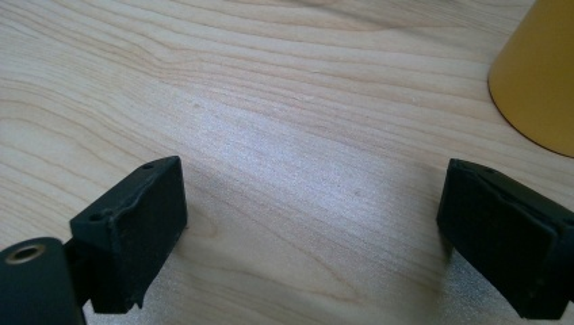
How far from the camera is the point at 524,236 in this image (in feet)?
0.20

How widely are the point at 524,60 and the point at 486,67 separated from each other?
2.9 cm

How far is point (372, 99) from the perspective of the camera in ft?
0.40

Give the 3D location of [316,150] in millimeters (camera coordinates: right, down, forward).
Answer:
(11, -4, 111)

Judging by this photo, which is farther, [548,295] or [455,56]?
[455,56]

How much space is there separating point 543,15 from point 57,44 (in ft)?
0.64

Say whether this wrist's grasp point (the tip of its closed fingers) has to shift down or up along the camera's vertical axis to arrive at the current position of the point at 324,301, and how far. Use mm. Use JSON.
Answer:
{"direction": "down", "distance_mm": 35}

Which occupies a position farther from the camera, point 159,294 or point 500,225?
point 159,294

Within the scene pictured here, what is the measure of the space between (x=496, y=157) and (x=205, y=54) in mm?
127

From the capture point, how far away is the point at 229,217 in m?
0.10

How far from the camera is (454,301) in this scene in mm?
88

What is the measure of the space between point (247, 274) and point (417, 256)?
0.05 meters

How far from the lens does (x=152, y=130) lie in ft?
0.38

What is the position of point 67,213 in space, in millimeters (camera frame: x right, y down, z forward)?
(-75, 18, 100)

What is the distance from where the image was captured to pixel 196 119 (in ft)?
0.38

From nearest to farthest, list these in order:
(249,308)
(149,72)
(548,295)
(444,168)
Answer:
(548,295), (249,308), (444,168), (149,72)

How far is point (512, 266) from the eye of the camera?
0.06 meters

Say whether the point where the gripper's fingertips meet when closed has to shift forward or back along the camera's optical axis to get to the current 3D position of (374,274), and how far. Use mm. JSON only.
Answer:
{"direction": "back", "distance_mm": 21}

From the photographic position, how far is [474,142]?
0.368 feet

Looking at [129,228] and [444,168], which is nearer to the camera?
[129,228]

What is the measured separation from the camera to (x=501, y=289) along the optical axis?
0.220 feet

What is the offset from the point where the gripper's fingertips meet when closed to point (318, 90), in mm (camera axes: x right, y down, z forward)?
(5, -37, 11)

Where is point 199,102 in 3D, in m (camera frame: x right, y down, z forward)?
(-0.036, -0.025, 0.121)

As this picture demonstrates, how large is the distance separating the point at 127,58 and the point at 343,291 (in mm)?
131

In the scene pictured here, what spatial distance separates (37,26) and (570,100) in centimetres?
22.0

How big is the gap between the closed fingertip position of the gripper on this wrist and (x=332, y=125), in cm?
2.3

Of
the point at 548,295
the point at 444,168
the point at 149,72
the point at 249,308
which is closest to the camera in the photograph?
the point at 548,295
